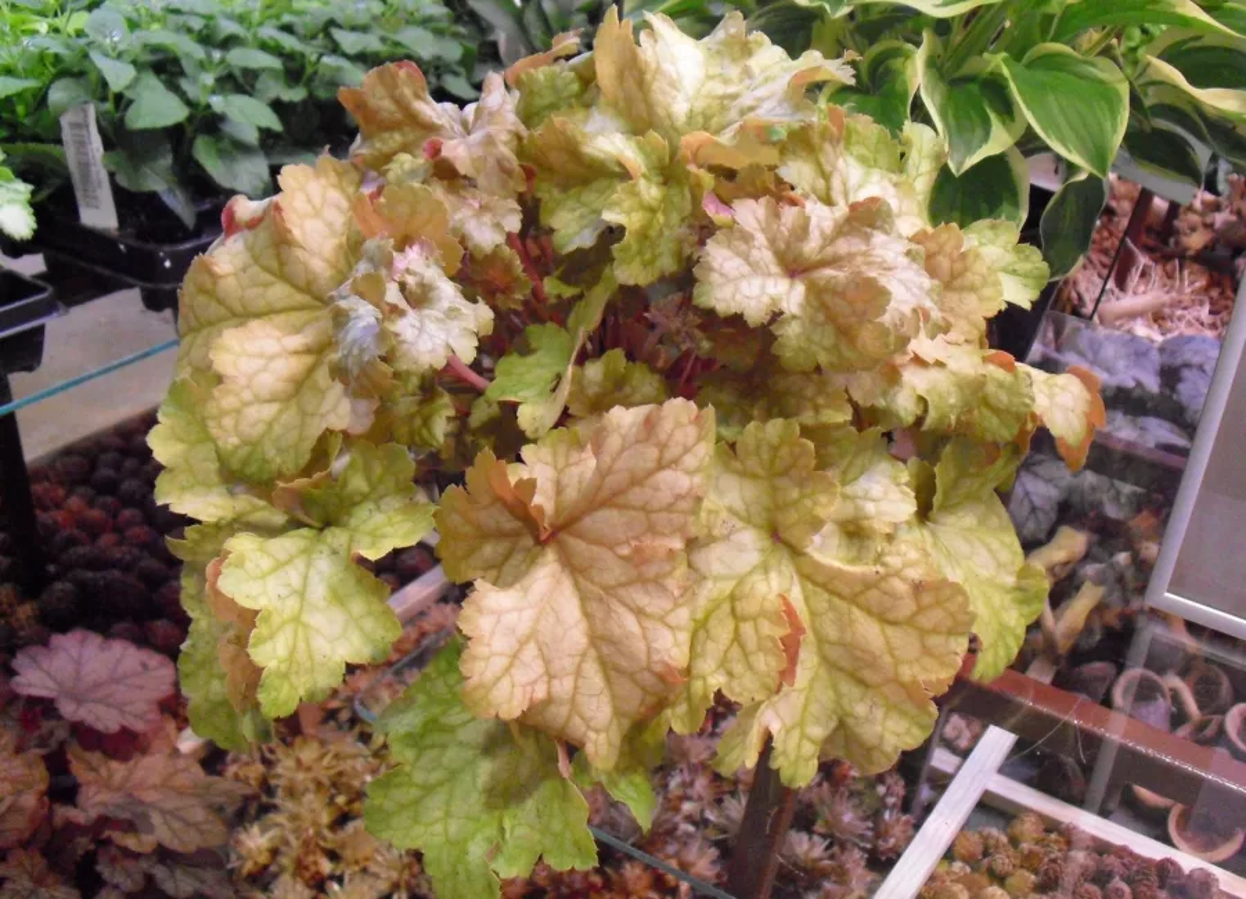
Now determine: the surface at [568, 632] or the green leaf at [982, 553], which is farther from the camera?
(A) the green leaf at [982, 553]
(B) the surface at [568, 632]
(A)
In terms of distance to the camera, which is greater: the plastic plant label at [87, 168] or the surface at [777, 384]?
(A) the surface at [777, 384]
(B) the plastic plant label at [87, 168]
(B)
Find the distance between the pink-veined leaf at [97, 680] and the camera.
(A) 31.4 centimeters
(B) 100.4 centimeters
(C) 56.1 centimeters
(D) 179.5 centimeters
(B)
Between the surface at [849, 283] and the surface at [229, 162], which is at greater depth?
(A) the surface at [849, 283]
(B) the surface at [229, 162]
(B)
Report the point-to-point distance between the surface at [777, 384] and the plastic plant label at [87, 168].
(A) 35.7 centimeters
(B) 92.7 centimeters
(C) 22.1 centimeters
(D) 57.5 centimeters
(D)
Give an estimate of the distance between the green leaf at [982, 553] and the pink-veined leaf at [97, 680].
(A) 102.1 centimeters
(B) 28.3 centimeters
(C) 53.8 centimeters
(D) 194.0 centimeters
(C)
